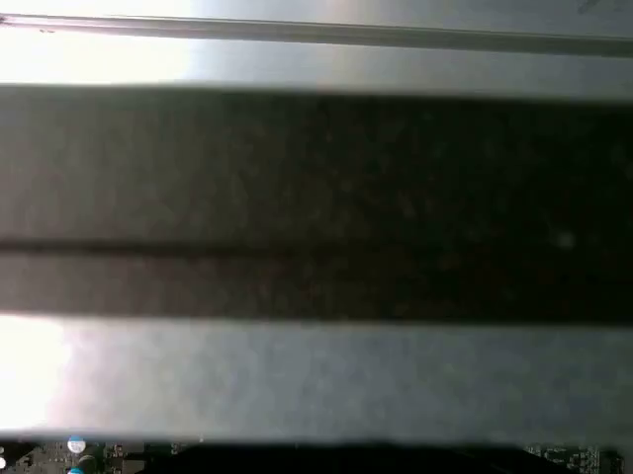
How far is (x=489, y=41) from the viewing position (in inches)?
7.56

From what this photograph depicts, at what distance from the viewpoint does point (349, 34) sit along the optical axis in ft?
0.632

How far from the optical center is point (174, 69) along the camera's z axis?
0.193 m

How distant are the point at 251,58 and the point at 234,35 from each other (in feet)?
0.047

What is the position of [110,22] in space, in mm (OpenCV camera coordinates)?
(-102, -109, 190)

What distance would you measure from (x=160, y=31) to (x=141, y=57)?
0.053ft

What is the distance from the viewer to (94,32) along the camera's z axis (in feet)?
0.629

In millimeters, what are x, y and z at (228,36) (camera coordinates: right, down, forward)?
(-43, -102, 192)

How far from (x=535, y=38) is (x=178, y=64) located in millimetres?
178

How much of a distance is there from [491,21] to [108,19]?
7.42 inches

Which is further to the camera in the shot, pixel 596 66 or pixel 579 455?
pixel 596 66

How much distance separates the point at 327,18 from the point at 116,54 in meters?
0.107

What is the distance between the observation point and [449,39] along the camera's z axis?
0.193m

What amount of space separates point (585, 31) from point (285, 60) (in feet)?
0.489

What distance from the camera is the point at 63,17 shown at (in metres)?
0.190

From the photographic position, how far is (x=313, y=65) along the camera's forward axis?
0.193 m

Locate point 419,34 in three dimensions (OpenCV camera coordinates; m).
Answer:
(0.051, -0.104, 0.193)

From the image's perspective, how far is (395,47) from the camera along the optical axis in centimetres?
19.4

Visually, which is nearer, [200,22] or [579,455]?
[579,455]

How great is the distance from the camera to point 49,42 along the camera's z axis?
0.192 meters
